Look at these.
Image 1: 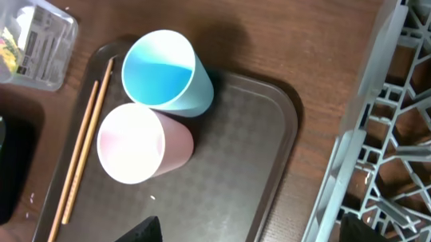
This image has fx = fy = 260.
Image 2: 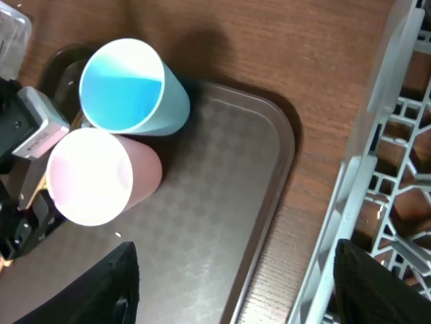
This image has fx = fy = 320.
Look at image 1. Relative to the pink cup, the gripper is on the right.
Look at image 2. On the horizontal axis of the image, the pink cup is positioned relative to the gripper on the left.
